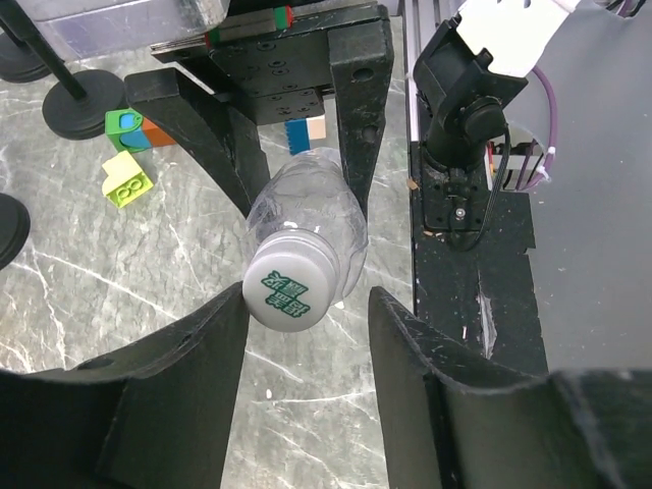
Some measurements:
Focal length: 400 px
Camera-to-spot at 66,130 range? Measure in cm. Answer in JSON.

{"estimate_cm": 49.3}

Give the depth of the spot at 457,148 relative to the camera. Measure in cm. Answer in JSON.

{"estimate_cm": 40.4}

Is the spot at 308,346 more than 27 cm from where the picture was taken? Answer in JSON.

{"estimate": true}

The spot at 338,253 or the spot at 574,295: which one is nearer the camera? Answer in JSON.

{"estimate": "spot at 338,253"}

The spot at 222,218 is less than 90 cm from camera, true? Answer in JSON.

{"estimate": true}

